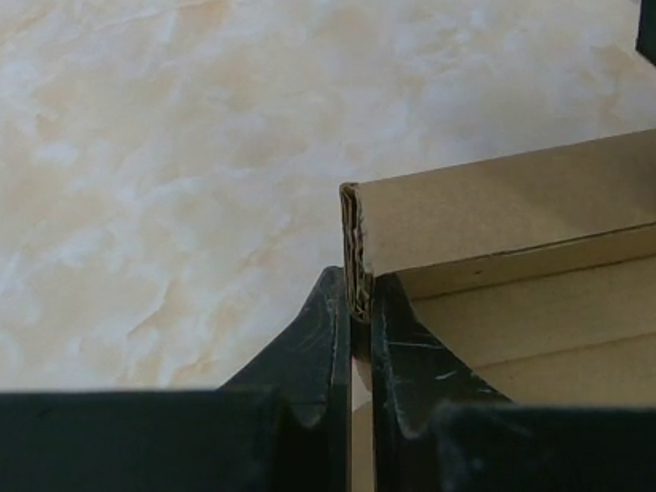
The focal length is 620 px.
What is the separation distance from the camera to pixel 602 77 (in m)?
0.26

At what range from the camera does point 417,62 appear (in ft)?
0.92

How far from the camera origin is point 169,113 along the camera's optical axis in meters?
0.29

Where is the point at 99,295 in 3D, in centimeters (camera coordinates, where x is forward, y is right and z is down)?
(25.6, -9.1, 1.9)

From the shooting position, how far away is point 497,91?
0.26 meters

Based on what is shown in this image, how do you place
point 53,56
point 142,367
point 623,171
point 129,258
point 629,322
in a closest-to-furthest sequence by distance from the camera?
point 623,171 < point 629,322 < point 142,367 < point 129,258 < point 53,56

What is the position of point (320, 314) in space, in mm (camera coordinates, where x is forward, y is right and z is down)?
(113, -1, 12)

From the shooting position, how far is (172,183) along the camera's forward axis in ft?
0.90

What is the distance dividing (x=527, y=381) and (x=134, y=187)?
0.18 m

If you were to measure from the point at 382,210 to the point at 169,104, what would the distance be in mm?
187

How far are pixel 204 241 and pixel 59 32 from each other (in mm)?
172

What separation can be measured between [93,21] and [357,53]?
15.5cm

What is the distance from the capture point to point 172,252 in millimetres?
258

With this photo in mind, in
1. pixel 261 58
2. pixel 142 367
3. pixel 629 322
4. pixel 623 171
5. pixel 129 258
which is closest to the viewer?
pixel 623 171

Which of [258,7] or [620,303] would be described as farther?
[258,7]

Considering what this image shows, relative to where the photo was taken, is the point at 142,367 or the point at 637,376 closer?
the point at 637,376

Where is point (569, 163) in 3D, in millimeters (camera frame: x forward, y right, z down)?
(150, 60, -21)

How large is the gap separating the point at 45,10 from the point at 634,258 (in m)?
0.34

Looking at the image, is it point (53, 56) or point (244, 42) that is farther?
point (53, 56)

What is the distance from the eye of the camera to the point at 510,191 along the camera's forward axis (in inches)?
5.82

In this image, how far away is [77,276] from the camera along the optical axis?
262mm

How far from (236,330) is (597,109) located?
0.17 meters

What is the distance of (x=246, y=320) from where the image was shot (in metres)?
0.24
